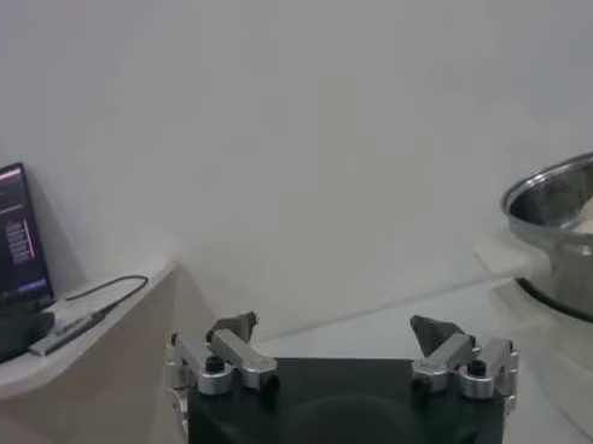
Q1. Depth reading at point <301, 246>?
[1] 392 mm
[2] 717 mm
A1. 2

Q2. What distance separates point <411, 203> from the camera?
[1] 1996 mm
[2] 672 mm
[3] 1158 mm
A2. 2

Q3. For point <28, 303> and point <565, 111>, whose distance to the camera is larger?
[1] point <28, 303>
[2] point <565, 111>
A3. 1

Q4. Does the gap between the lens and point <144, 237> exceed 300 mm?
[1] Yes
[2] No
A4. 1

Q5. Which of these two is further from the camera: point <158, 393>, point <271, 64>?
[1] point <271, 64>
[2] point <158, 393>
A5. 2

